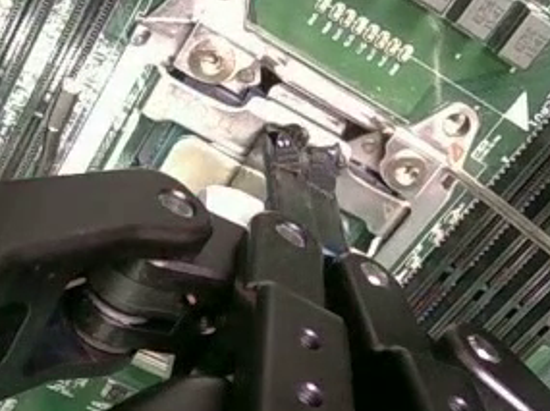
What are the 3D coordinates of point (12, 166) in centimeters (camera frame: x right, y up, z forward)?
(-5.6, 0.8, 15.9)

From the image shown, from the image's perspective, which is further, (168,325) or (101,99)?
(101,99)

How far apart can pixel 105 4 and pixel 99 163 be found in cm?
3.4

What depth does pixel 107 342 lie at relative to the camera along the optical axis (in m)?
0.113

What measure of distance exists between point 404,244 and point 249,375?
9.5cm

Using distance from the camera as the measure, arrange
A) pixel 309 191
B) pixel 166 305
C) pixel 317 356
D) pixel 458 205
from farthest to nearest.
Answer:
1. pixel 458 205
2. pixel 309 191
3. pixel 166 305
4. pixel 317 356

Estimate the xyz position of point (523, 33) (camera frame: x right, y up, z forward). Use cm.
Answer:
(4.6, 3.2, 14.5)

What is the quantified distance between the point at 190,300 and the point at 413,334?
34mm

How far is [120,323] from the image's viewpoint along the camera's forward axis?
4.43 inches

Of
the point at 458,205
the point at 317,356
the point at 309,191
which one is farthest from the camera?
the point at 458,205

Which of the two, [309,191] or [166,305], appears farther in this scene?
[309,191]

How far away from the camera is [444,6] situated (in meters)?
0.141

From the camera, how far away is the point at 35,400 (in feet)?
0.639

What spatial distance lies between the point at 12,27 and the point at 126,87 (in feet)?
0.080

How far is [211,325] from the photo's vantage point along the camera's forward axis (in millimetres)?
118

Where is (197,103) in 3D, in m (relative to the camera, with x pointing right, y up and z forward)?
(-0.015, 0.020, 0.149)

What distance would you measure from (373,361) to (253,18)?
0.237 feet

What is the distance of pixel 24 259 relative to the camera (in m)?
0.087

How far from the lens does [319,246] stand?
0.130 metres

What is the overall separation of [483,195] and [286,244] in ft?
0.202

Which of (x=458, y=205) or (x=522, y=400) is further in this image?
(x=458, y=205)

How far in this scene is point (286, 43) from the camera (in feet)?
0.494

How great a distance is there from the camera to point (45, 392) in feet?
0.635
